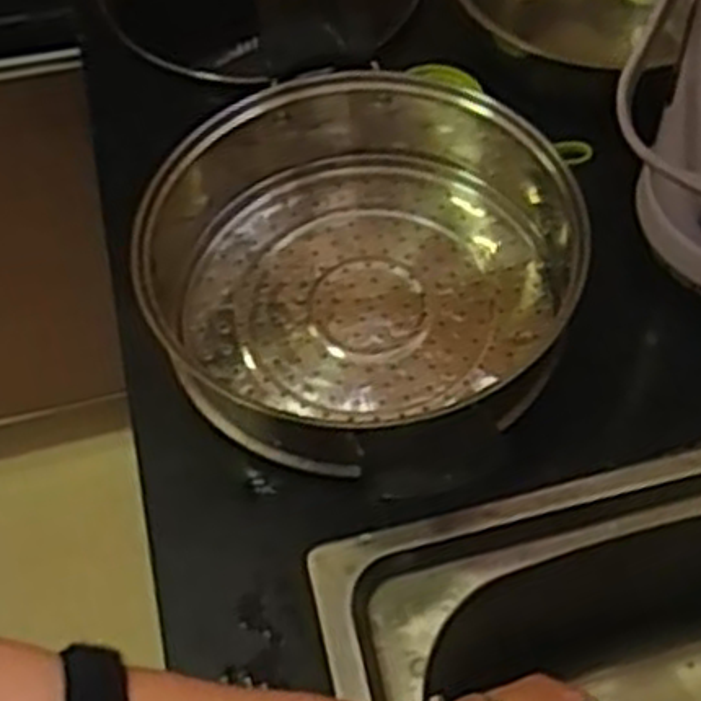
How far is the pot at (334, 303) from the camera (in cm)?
72.5
